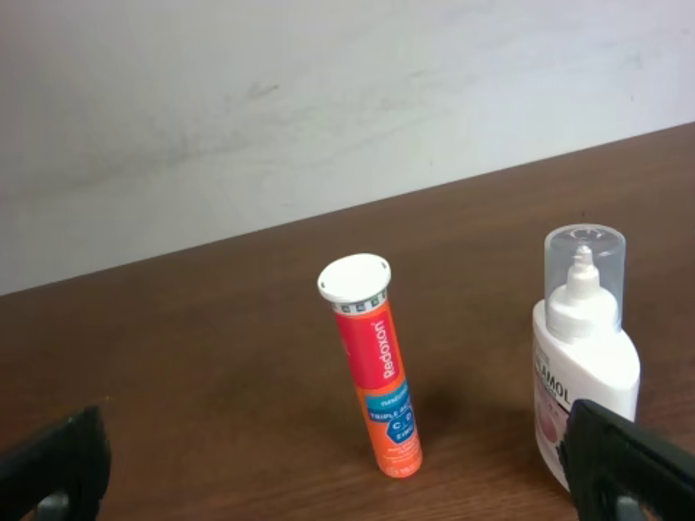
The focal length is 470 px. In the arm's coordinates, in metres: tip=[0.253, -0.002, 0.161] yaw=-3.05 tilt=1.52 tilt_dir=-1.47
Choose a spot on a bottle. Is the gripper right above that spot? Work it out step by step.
Bottle: pixel (584, 363)
Spot straight below the gripper: below the image
Offset right in the image ≈ 0.088 m
Offset up in the image ≈ 0.086 m
Image right, in the arm's axes = (cos(yaw), sin(yaw)) = (cos(-3.05), sin(-3.05)) = (-0.996, -0.091)
Image up, in the arm's axes = (-sin(yaw), cos(yaw)) = (0.091, -0.996)
Move = offset right × image right + offset up × image up = 0.088 × (-0.996, -0.091) + 0.086 × (0.091, -0.996) = (-0.080, -0.094) m
New position = tip + move = (0.253, -0.002) + (-0.080, -0.094) = (0.173, -0.096) m
Length of the move = √((-0.080)² + (-0.094)²) = 0.123 m
Lined up (within 0.02 m)? 0.123 ≥ 0.02, so no
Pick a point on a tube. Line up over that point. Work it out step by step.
Tube: pixel (375, 369)
Spot straight below the gripper: below the image
Offset right in the image ≈ -0.001 m
Offset up in the image ≈ 0.111 m
Image right, in the arm's axes = (cos(yaw), sin(yaw)) = (cos(-3.05), sin(-3.05)) = (-0.996, -0.091)
Image up, in the arm's axes = (-sin(yaw), cos(yaw)) = (0.091, -0.996)
Move = offset right × image right + offset up × image up = -0.001 × (-0.996, -0.091) + 0.111 × (0.091, -0.996) = (0.011, -0.110) m
New position = tip + move = (0.253, -0.002) + (0.011, -0.110) = (0.264, -0.112) m
Length of the move = √(0.011² + (-0.110)²) = 0.111 m
Lined up before the move (within 0.02 m)? 0.111 ≥ 0.02, so no
